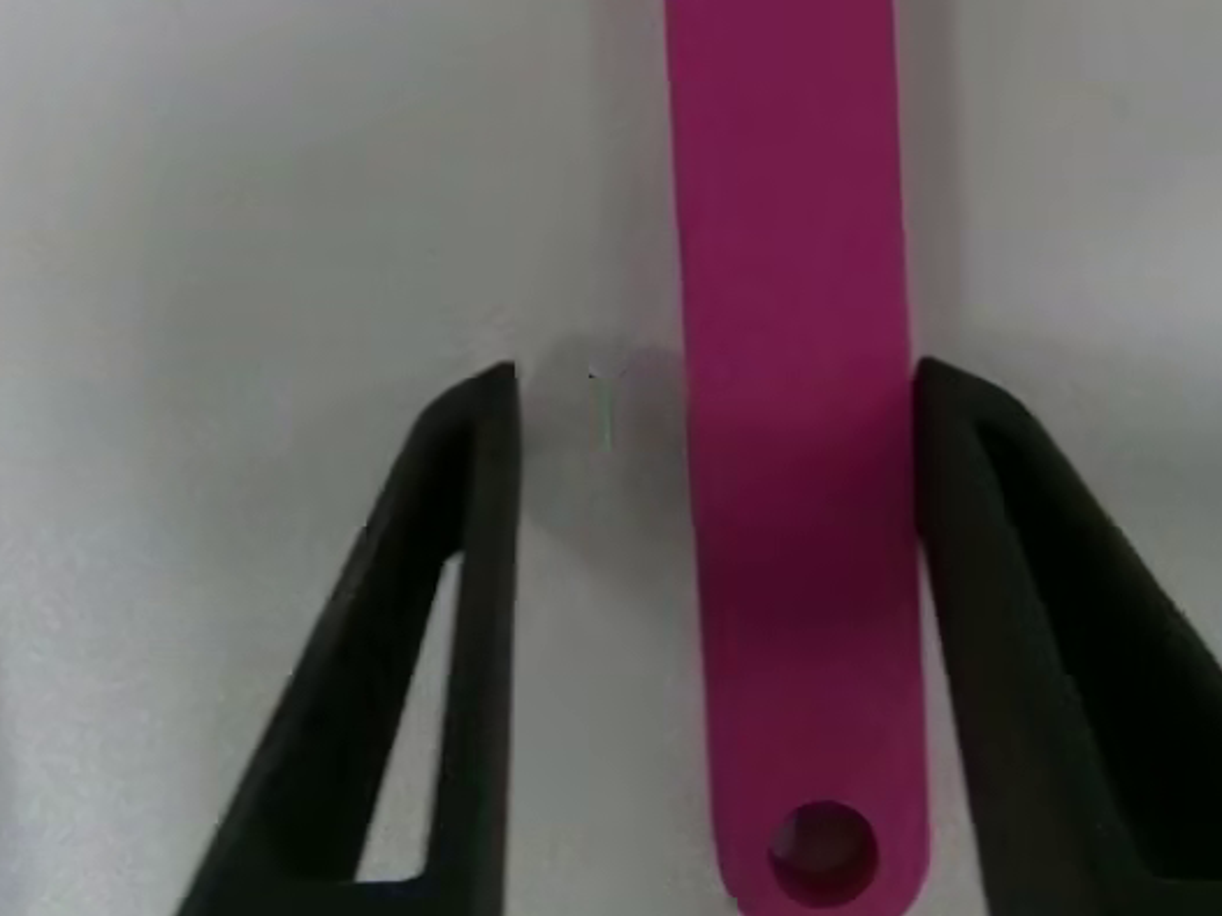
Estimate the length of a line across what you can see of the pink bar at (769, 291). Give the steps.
Actual size ≈ 1.7 cm
Edge pixels: (679, 296), (906, 284)
Size in pixels = √((906 - 679)² + (296 - 284)²) = 227 px
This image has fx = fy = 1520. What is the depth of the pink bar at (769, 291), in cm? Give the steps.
Distance from the camera = focal length × actual size / size in pixels = 1520 × 1.7 / 227 = 11.4 cm
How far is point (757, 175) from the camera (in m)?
0.12
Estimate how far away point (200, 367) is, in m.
0.13
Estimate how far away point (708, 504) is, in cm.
12.0
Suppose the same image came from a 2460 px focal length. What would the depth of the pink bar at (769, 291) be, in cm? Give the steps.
Distance from the camera = focal length × actual size / size in pixels = 2460 × 1.7 / 227 = 18.4 cm
